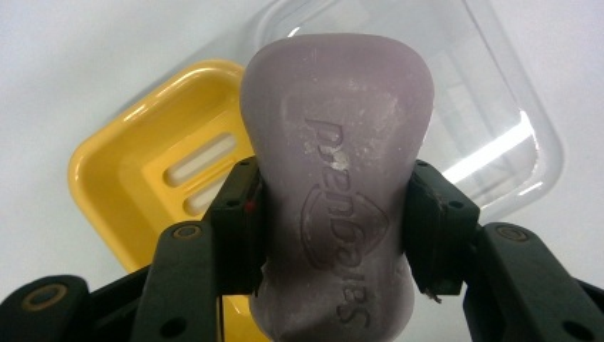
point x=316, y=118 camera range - 67 millimetres
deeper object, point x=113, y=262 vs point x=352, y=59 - point x=113, y=262
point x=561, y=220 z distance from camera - 154 millimetres
